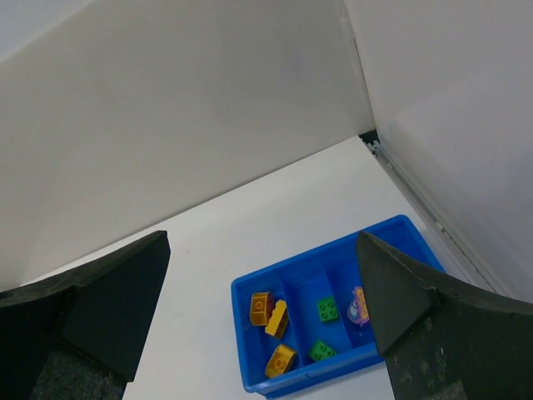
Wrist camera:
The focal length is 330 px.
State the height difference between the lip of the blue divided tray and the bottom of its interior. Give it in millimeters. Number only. 78
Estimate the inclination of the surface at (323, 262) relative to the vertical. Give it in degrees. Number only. 0
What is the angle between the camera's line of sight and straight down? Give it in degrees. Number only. 46
